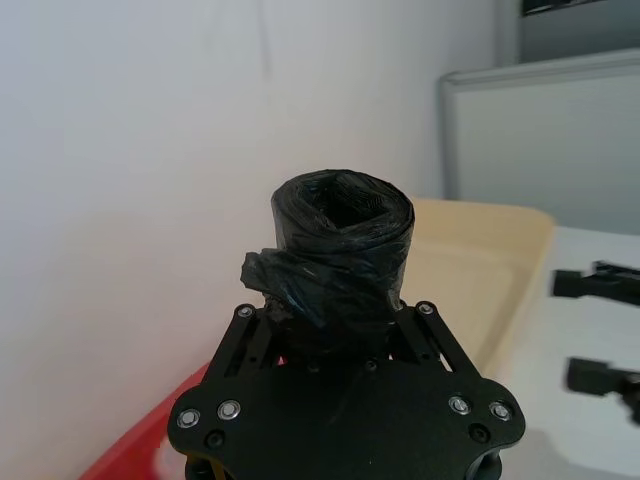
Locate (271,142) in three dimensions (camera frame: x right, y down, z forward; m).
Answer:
(-0.056, -0.117, 0.463)

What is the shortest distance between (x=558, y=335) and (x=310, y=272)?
502 mm

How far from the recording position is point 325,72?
1.679 feet

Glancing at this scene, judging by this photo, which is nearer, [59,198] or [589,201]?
[59,198]

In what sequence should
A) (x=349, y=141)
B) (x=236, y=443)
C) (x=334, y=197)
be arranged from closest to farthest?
(x=236, y=443)
(x=334, y=197)
(x=349, y=141)

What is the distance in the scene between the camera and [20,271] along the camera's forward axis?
1.009ft

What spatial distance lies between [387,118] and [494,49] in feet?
1.463

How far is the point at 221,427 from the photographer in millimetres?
109

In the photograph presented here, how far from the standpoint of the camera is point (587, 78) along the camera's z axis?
22.96 inches

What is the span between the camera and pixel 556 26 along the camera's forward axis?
2.679 feet

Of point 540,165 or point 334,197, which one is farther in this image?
point 540,165

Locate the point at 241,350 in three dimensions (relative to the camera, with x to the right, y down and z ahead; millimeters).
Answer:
(-29, 41, 147)

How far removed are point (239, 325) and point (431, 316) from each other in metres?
0.074

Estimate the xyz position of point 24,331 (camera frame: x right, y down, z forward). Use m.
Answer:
(-0.237, 0.072, 0.313)

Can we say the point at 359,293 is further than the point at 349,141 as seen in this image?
No

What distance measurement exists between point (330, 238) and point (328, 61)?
45.3 cm

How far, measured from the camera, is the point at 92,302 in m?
0.354

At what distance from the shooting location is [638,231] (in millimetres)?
641

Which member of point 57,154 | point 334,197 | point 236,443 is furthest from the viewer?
point 57,154

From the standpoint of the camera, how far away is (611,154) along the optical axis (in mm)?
611

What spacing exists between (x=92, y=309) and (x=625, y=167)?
75.3 centimetres

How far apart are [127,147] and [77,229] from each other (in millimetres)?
83

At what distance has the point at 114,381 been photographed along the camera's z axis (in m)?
0.375
